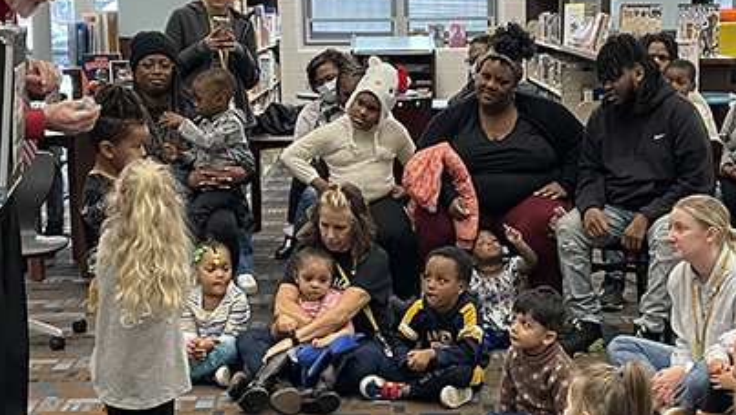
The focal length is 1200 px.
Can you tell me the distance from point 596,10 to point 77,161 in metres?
4.24

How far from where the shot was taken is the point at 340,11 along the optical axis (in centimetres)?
1309

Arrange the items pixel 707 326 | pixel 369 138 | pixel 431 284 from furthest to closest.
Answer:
pixel 369 138, pixel 431 284, pixel 707 326

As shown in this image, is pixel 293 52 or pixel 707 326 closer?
pixel 707 326

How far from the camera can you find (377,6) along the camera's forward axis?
13.1m

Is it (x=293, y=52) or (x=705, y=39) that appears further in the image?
(x=293, y=52)

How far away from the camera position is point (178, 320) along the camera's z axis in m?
3.08

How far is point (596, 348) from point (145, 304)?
242 centimetres

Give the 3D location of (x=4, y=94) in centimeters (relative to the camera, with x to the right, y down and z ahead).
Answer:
(-81, -25, 275)

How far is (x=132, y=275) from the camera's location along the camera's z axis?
2.94m

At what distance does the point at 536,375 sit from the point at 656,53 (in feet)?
9.49

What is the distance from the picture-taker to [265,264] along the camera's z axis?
21.7 feet

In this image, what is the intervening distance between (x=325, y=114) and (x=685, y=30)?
6.73 ft

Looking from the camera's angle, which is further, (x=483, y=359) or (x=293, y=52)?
(x=293, y=52)

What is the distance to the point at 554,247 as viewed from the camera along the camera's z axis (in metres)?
5.10

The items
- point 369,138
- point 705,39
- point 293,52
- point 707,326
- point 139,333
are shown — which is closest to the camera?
point 139,333

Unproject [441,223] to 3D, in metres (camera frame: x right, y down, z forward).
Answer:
(0.31, 0.07, 5.13)

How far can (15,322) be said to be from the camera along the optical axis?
3355 mm

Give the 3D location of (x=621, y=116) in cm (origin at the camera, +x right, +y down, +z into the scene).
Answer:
(108, -39, 505)

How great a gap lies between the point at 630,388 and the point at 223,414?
2.09 m

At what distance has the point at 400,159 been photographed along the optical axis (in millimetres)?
5473

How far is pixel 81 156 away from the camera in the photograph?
242 inches

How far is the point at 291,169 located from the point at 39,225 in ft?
4.92
